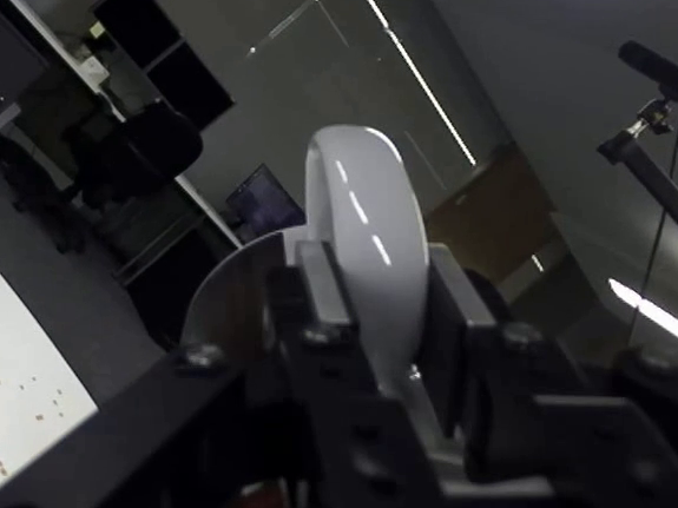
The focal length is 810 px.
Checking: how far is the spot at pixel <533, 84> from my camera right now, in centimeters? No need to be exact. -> Relative to the camera, the spot at pixel <533, 84> sits at a depth of 512 cm.
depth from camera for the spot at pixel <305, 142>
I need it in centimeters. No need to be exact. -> The spot at pixel <305, 142> lies at roughly 544 cm from the camera.
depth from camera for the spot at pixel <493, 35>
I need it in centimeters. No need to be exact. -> The distance between the lens and the spot at pixel <493, 35> is 503 cm.
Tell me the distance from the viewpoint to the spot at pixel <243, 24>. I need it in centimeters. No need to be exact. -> The spot at pixel <243, 24> has a depth from the camera of 494 cm.
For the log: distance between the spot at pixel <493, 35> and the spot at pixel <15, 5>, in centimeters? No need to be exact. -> Straight-line distance, the spot at pixel <493, 35> to the spot at pixel <15, 5>: 282 cm.
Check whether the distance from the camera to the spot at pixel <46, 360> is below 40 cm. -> No
